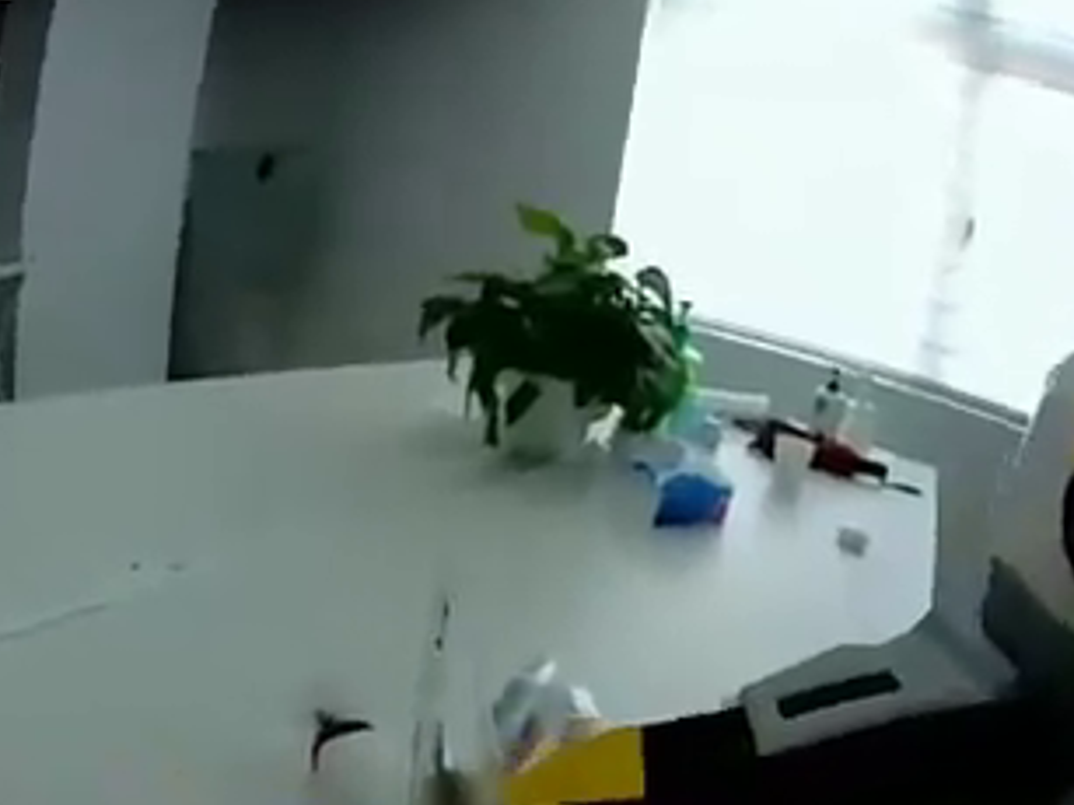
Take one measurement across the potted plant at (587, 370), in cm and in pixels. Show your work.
Real span: about 32.6 cm
Opposite edges: (492, 275), (645, 428)
Span in pixels = sqrt((645 - 492)^2 + (428 - 275)^2) = 216 px
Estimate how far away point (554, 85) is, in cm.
259.9
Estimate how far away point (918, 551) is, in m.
0.972
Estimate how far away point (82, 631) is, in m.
0.495
